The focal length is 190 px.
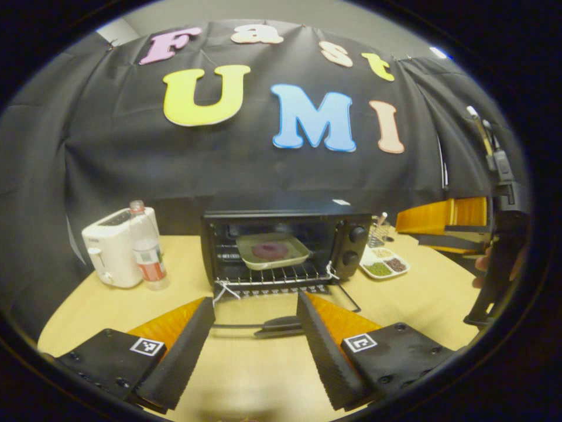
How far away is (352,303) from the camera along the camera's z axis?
35.5 cm

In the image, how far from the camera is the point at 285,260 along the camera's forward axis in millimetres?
400

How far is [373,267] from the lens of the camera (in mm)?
480

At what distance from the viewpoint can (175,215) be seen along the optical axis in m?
0.63

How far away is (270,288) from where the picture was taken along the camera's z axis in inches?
15.52

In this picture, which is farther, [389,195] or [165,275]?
[389,195]

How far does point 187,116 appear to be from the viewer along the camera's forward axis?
0.54m

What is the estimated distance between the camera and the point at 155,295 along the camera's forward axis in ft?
1.05

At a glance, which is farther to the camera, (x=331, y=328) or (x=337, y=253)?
(x=337, y=253)

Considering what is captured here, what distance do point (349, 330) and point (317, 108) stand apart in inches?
32.15

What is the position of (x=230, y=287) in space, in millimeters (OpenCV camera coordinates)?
(-106, 192, 370)

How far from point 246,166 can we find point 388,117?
0.80m

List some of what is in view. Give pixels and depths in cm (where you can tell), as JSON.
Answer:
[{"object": "dark handle", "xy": [278, 326], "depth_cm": 26.3}, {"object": "clear plastic bottle", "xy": [146, 248]}, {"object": "pale wooden table", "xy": [249, 374]}, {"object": "wire rack", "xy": [278, 275]}, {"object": "white two-slot toaster", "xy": [115, 255], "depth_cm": 27.2}, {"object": "shallow pale-green rectangular tray", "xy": [272, 249]}]

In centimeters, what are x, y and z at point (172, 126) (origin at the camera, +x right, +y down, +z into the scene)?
(-38.0, -35.7, 53.4)

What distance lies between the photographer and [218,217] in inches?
12.74

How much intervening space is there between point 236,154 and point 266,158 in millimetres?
113

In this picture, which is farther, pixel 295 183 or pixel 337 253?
pixel 295 183

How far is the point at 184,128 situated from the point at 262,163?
1.077 ft
